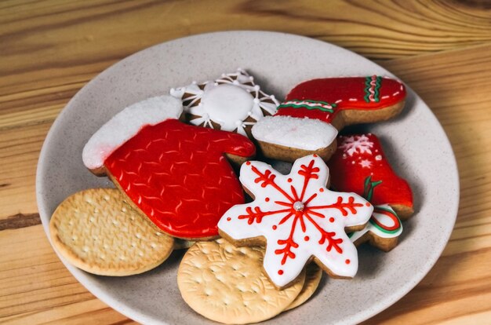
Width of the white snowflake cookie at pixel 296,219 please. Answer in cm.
6.6 cm
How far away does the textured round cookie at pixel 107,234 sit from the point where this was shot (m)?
0.511 m
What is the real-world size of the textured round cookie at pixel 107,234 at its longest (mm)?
62 mm
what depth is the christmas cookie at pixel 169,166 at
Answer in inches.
20.7 in
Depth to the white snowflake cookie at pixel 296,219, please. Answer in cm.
49.7 cm
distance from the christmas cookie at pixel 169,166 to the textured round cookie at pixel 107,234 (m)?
0.048 m
